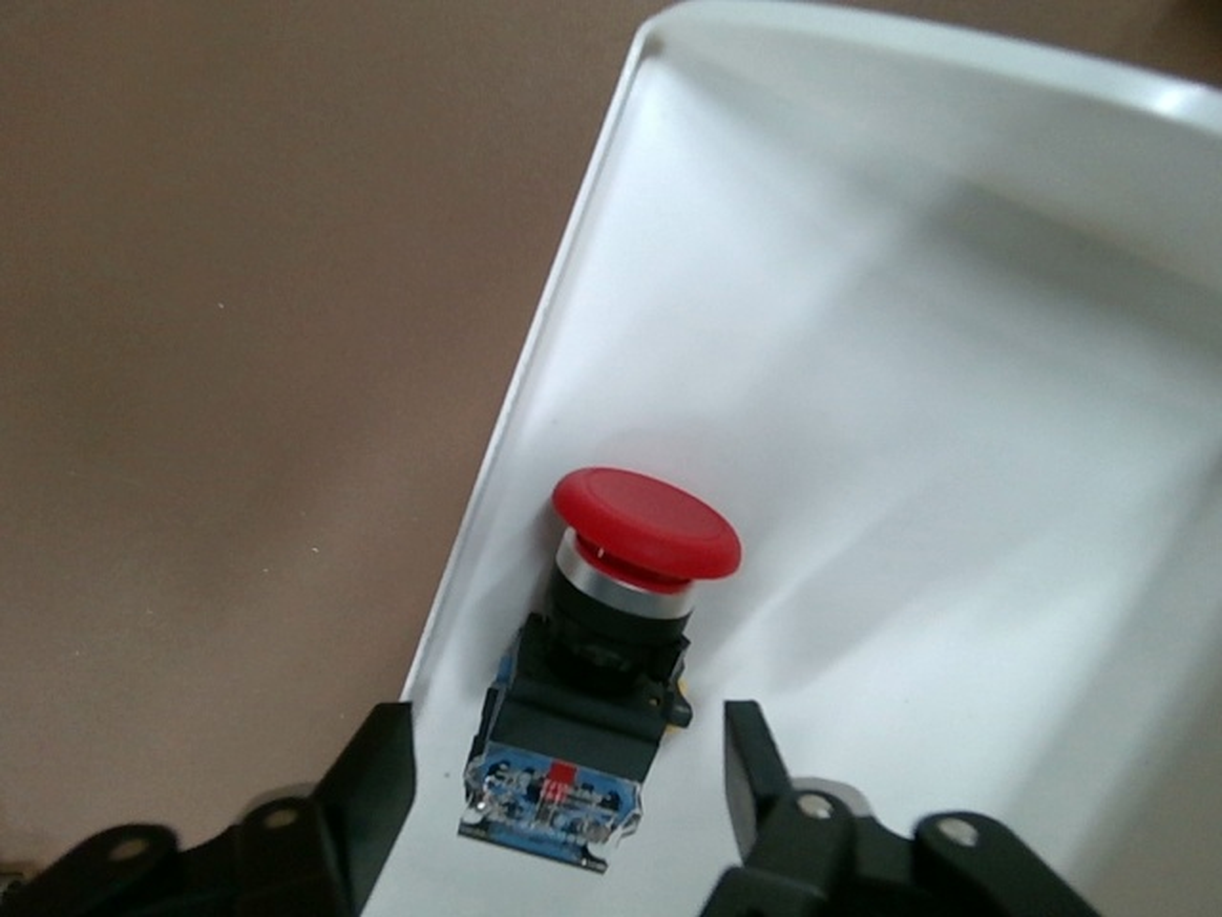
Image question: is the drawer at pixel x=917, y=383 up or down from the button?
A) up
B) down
A
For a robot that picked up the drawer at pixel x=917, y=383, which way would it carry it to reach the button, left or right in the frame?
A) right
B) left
B
